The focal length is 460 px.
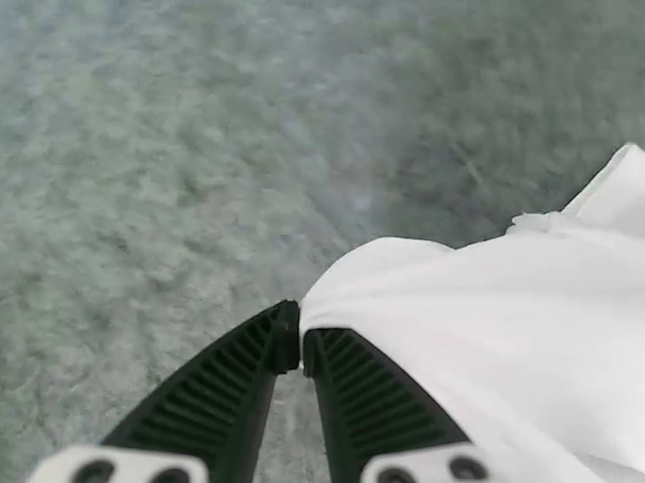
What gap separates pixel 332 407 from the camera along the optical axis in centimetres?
9.5

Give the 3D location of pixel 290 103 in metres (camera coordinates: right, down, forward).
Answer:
(-0.014, -0.067, 0.230)

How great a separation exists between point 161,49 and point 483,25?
0.156 metres

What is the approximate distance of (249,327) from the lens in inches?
4.78

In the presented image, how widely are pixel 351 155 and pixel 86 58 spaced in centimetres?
13.9

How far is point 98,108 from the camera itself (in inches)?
9.08

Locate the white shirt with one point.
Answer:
(484, 343)

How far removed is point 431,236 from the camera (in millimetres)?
240

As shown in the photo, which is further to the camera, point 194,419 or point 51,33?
point 51,33

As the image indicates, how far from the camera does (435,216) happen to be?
23.8cm

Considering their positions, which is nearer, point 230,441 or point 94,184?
point 230,441

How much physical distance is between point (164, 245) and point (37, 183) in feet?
0.239

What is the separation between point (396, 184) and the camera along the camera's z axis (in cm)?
23.5

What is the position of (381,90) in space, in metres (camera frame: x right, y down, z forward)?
(0.031, -0.073, 0.227)

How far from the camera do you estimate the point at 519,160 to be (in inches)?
9.10

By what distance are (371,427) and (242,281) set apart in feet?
0.539

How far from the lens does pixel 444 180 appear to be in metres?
0.235
